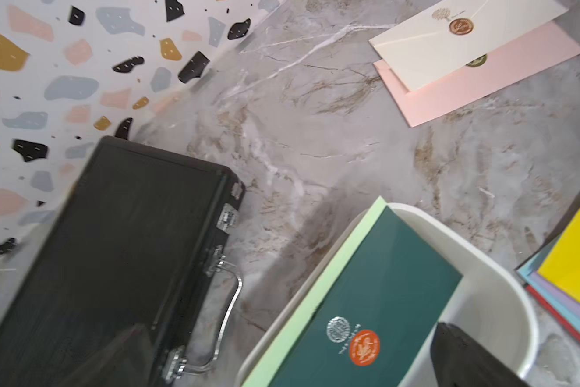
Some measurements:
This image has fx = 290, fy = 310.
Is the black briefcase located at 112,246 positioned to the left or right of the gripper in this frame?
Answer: left
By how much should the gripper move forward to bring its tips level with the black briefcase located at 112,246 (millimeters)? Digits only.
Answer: 196
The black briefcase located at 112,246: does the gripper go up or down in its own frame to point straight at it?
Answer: down
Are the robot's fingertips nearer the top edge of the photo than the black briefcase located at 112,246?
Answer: no
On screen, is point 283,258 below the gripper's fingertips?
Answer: no
